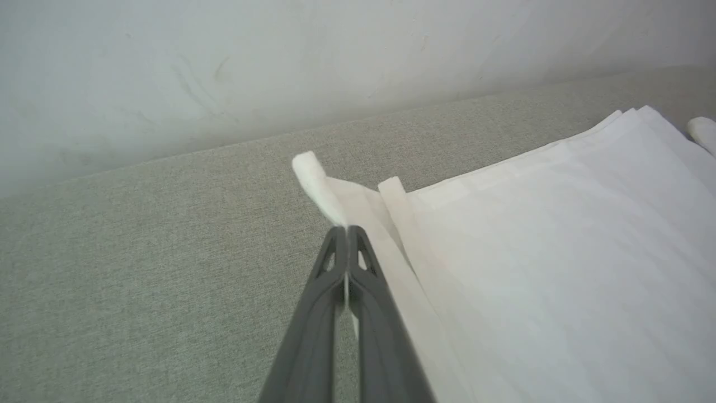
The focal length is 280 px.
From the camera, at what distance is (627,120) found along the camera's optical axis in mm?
276

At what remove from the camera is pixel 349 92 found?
0.34 m

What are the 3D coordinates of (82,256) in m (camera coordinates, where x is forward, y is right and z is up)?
(0.174, -0.179, -0.041)

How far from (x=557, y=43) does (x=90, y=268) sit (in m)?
0.53

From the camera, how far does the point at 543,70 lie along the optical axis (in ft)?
1.27

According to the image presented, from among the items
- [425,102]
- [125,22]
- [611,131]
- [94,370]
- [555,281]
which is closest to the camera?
[94,370]

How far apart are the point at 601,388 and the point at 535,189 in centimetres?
13.8

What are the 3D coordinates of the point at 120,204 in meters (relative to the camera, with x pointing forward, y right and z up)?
(0.199, -0.173, -0.007)

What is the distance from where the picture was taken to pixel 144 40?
229 millimetres

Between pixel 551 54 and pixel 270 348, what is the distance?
18.24 inches

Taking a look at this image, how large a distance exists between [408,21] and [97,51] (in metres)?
0.28

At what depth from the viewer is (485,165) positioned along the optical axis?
241 mm

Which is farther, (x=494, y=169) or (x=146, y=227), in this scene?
(x=494, y=169)

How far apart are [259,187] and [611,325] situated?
258 mm

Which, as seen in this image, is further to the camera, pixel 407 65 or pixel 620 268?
pixel 407 65

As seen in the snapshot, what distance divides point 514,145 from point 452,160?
0.231ft

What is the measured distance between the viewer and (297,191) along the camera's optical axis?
0.694 feet

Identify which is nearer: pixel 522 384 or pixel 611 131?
pixel 522 384

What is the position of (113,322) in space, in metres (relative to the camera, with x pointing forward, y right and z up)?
(0.153, -0.139, -0.074)

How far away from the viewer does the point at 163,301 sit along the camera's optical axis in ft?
0.53

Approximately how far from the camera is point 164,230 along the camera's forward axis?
7.38 inches

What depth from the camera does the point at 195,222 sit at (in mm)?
192

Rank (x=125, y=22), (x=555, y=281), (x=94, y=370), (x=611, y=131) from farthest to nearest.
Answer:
(x=611, y=131) > (x=125, y=22) > (x=555, y=281) > (x=94, y=370)
